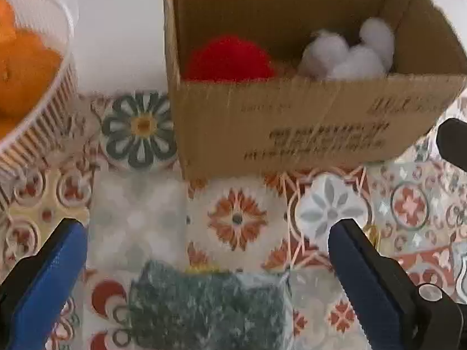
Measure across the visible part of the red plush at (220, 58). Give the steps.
Actual size ≈ 6.7 cm
Endpoints: (189, 58), (270, 58)
Size in pixels = 270 - 189 = 81 px
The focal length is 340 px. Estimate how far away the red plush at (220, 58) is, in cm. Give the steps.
Depth = focal length × actual size / size in pixels = 340 × 6.7 / 81 = 28.1 cm
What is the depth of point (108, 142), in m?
0.34
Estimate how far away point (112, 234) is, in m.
0.30
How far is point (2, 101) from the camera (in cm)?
25.6
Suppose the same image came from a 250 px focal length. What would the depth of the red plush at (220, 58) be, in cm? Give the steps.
Depth = focal length × actual size / size in pixels = 250 × 6.7 / 81 = 20.7 cm
